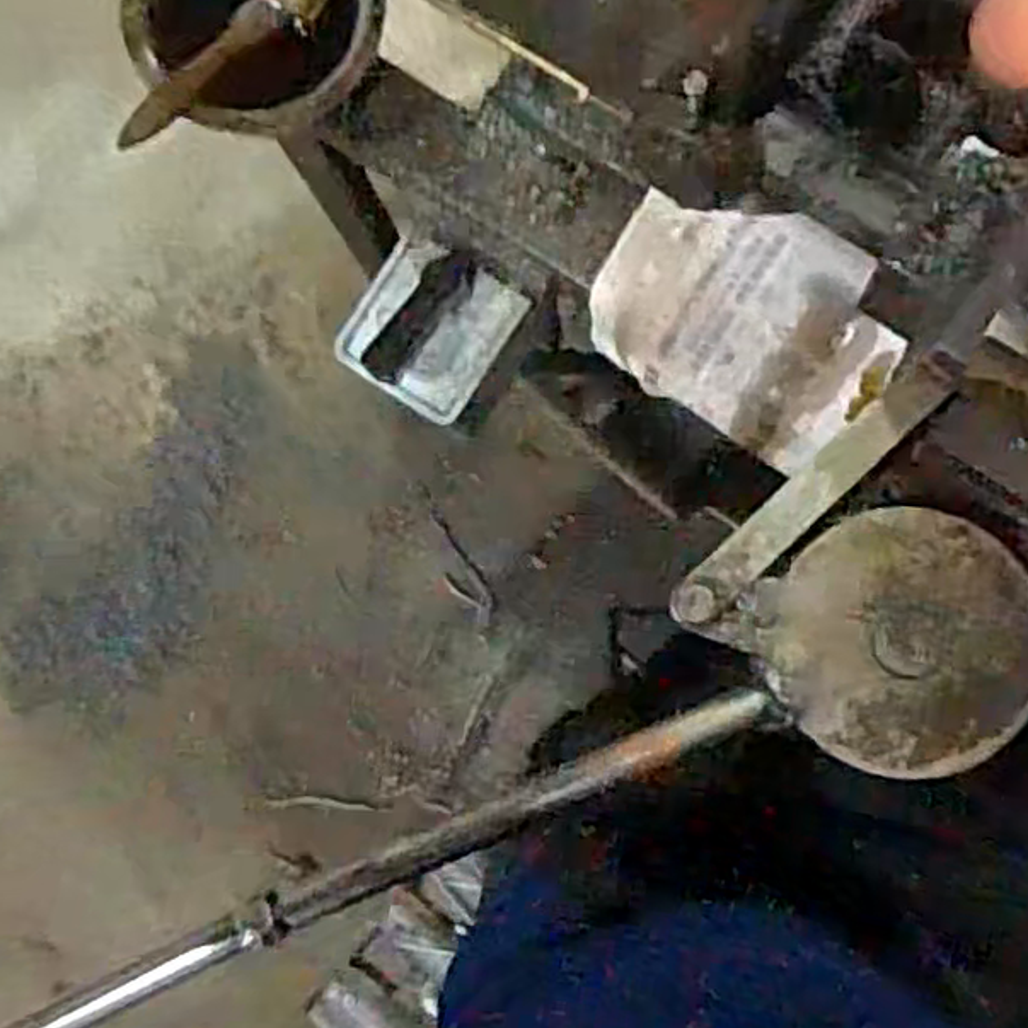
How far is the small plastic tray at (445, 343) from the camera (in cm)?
67.3
